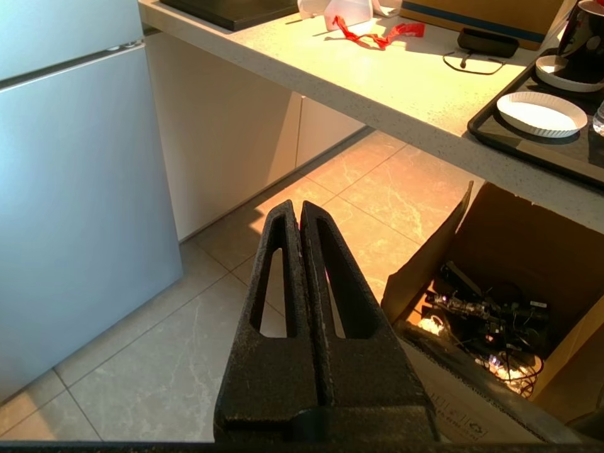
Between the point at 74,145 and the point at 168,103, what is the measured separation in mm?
298

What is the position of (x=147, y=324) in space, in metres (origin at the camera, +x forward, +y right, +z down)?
(1.234, -0.490, 0.307)

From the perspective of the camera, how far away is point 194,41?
76.9cm

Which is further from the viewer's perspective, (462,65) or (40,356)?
(40,356)

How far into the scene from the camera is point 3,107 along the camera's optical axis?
2.194ft

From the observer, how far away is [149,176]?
1.011 meters

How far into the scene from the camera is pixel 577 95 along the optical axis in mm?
657

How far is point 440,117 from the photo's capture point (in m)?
0.578

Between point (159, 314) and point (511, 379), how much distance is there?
109.2 cm

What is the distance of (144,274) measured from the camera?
3.889 ft

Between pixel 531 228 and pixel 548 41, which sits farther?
pixel 531 228

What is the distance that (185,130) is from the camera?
3.690 ft

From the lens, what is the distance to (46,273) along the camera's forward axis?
35.81 inches

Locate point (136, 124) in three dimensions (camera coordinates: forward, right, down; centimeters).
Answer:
(90.4, -38.6, -23.7)

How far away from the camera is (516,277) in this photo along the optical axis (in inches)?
51.00

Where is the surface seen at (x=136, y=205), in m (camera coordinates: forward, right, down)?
(1.024, -0.437, -0.056)

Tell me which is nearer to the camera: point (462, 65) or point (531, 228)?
point (462, 65)

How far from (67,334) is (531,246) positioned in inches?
52.48

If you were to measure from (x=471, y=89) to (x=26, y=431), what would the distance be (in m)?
1.258

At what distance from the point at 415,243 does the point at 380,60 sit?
102.7 cm

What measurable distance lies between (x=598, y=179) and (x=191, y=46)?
90.7cm
